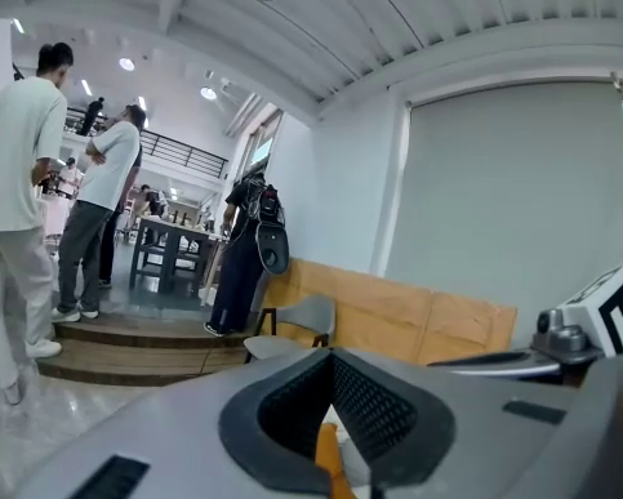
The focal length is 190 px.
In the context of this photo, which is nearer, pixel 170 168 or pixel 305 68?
pixel 305 68

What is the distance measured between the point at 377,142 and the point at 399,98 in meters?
0.510

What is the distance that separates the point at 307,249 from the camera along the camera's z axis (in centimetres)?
178.8

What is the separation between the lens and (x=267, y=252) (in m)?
1.609

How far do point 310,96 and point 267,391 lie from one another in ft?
8.895

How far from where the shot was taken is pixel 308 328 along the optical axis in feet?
4.409

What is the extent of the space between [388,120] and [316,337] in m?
1.701

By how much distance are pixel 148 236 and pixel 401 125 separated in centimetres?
290.1

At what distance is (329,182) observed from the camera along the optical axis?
1.762 metres

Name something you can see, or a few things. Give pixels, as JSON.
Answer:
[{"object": "orange cushion", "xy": [332, 464]}]

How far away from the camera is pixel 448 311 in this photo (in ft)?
2.630

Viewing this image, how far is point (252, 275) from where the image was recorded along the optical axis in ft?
5.452

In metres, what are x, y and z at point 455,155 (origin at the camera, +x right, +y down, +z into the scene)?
(0.985, -0.657, 1.058)

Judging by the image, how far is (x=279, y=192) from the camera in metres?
2.498

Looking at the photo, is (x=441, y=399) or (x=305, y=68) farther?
(x=305, y=68)

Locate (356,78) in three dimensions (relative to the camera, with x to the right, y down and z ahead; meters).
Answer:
(0.432, -1.769, 1.577)

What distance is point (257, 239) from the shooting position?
1570 millimetres

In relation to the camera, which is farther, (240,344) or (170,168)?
(170,168)
